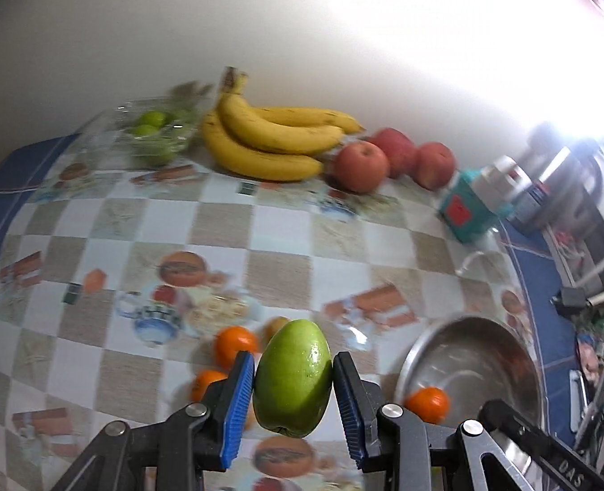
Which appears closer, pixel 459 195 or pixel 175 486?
pixel 175 486

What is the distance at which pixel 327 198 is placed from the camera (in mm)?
350

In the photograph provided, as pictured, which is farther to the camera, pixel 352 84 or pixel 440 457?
pixel 352 84

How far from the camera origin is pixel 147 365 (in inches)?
7.83

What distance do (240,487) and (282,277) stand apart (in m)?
0.202

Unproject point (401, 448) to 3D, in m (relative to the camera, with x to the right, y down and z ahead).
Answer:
(0.027, 0.051, 0.053)

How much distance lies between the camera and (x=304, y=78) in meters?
0.371

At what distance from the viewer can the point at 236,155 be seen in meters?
0.329

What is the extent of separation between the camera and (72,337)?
19.2cm

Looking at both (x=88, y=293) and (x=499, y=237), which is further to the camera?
(x=499, y=237)

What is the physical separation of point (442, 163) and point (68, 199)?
555 mm

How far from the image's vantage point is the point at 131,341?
0.207 m

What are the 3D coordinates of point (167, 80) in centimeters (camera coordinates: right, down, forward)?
(-21.3, -28.4, 35.6)

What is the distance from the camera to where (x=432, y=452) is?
57 millimetres

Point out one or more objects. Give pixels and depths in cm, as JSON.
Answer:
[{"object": "green fruit", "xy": [292, 378], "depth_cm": 10.3}, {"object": "checked tablecloth", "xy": [222, 220], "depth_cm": 29.9}]

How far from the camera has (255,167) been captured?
333mm

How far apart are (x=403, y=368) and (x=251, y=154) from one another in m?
0.294

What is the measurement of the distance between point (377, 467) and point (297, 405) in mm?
47
